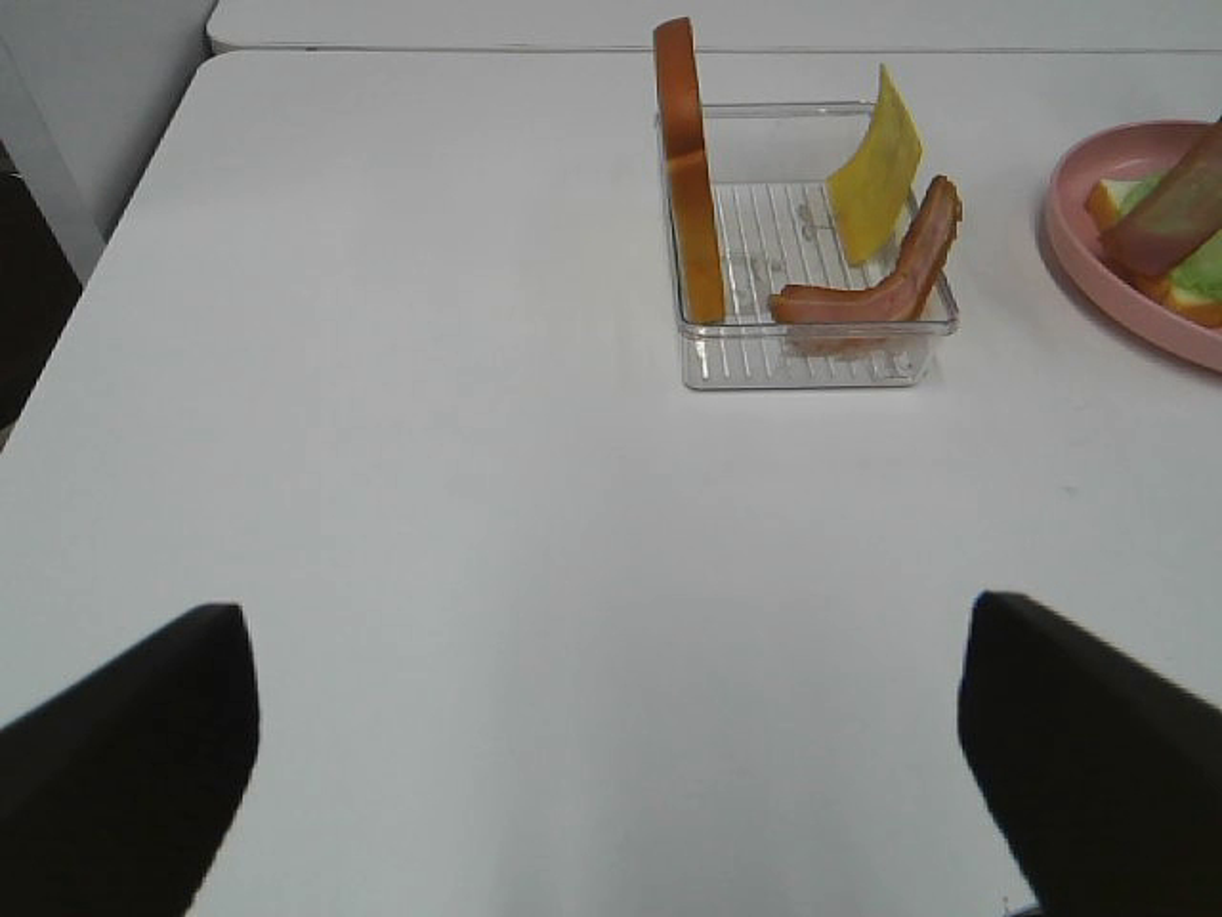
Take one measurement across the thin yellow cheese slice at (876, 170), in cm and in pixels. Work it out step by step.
Actual size ≈ 8.3 cm
Opposite edges: (842, 246), (906, 107)
Size in pixels = √((906 − 842)² + (246 − 107)²) = 153 px
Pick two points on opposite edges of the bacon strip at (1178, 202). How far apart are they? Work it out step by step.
Actual size ≈ 3.6 cm
Opposite edges: (1159, 184), (1210, 233)
Size in pixels = √((1210 − 1159)² + (233 − 184)²) = 71 px
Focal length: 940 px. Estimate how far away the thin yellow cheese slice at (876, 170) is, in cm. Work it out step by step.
Distance from the camera = focal length × actual size / size in pixels = 940 × 8.3 / 153 = 51.0 cm
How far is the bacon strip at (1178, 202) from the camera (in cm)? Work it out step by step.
Distance from the camera = focal length × actual size / size in pixels = 940 × 3.6 / 71 = 47.7 cm
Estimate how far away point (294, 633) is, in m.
0.389
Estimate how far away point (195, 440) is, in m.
0.456
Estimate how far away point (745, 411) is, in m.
0.473
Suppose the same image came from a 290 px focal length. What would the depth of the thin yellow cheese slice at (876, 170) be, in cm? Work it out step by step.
Distance from the camera = focal length × actual size / size in pixels = 290 × 8.3 / 153 = 15.7 cm
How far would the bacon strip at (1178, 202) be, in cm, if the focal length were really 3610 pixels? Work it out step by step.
Distance from the camera = focal length × actual size / size in pixels = 3610 × 3.6 / 71 = 183.0 cm
